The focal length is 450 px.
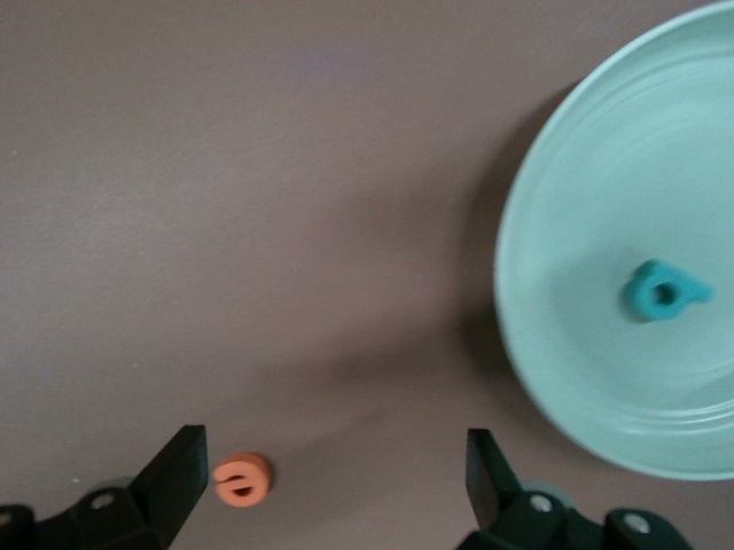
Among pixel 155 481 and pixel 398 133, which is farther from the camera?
pixel 398 133

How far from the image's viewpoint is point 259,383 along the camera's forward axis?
0.213 m

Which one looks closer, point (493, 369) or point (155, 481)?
point (155, 481)

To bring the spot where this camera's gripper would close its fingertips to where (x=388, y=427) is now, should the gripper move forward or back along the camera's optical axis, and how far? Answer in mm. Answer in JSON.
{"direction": "forward", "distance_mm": 54}

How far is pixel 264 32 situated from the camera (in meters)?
0.185

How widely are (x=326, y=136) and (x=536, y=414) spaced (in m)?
0.166

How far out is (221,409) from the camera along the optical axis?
0.215 metres

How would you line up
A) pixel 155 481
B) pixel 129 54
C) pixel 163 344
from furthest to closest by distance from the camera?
1. pixel 163 344
2. pixel 129 54
3. pixel 155 481

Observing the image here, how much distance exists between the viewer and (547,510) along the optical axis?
10.1 cm

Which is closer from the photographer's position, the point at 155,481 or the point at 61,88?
the point at 155,481

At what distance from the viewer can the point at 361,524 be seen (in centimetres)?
22.8

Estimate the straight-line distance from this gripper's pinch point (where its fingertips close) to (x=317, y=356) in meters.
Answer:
0.054

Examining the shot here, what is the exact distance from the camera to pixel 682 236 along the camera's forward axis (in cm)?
20.0

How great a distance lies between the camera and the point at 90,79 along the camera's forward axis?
0.187 metres

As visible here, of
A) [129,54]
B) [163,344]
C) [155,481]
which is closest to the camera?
[155,481]

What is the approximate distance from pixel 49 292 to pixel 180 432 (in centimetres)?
11.7

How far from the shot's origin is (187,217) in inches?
7.81

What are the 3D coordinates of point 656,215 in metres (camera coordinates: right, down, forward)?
(0.129, -0.027, 0.198)

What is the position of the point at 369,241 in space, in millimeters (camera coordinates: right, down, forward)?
(0, -16, 201)

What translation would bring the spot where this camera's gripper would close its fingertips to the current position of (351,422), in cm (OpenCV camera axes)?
(0.2, 1.2, 5.4)

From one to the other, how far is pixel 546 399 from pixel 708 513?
0.128 meters

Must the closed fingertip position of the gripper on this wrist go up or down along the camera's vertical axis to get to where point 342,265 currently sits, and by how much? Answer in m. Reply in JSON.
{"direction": "up", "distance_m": 0.065}

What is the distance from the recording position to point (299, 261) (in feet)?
0.665

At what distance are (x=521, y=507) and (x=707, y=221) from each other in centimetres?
17.0

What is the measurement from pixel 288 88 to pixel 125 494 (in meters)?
0.159

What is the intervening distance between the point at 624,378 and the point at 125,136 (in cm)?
25.4

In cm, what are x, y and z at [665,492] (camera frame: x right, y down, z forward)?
(15.3, 11.2, 22.7)
